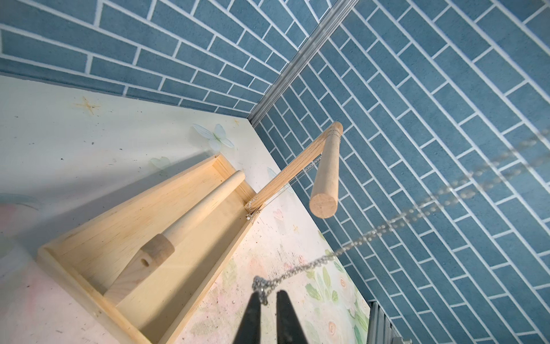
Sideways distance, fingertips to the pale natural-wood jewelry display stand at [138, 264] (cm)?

left: 9.0cm

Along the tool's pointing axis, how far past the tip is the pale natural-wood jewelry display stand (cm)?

3.3cm

